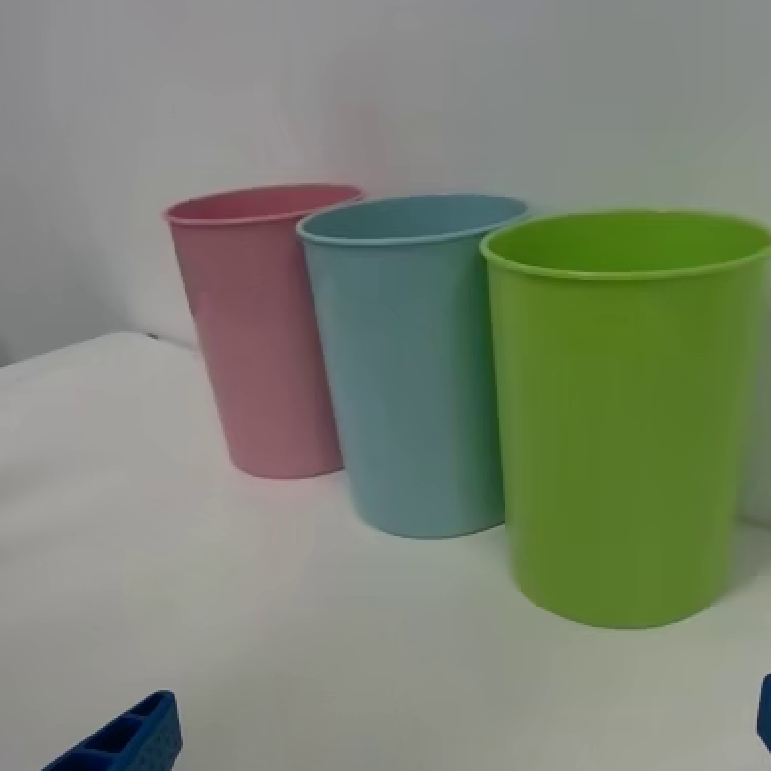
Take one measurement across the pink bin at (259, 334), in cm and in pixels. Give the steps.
Real size: about 26.8 cm
Opposite edges: (262, 188), (262, 478)
Size in pixels = 478 - 188 = 290 px
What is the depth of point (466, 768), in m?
0.395
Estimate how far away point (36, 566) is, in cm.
58.8
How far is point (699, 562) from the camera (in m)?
0.469
